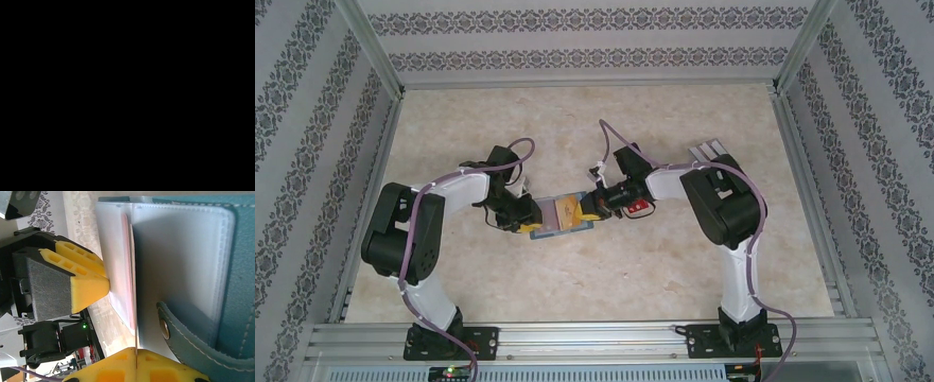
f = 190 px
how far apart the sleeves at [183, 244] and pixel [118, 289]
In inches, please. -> Taking depth into account, the sleeves at [183, 244] and pixel [118, 289] are 3.3 inches apart.
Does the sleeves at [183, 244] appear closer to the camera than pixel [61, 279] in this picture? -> Yes.
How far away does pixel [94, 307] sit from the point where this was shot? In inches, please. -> Seen from the camera, pixel [94, 307] lies at a depth of 14.3 inches.
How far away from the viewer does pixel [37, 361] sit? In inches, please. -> Seen from the camera, pixel [37, 361] lies at a depth of 15.5 inches.
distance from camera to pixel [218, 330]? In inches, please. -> Relative to the camera, pixel [218, 330] sits at a depth of 2.6 inches.
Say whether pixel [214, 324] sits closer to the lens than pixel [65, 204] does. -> Yes.
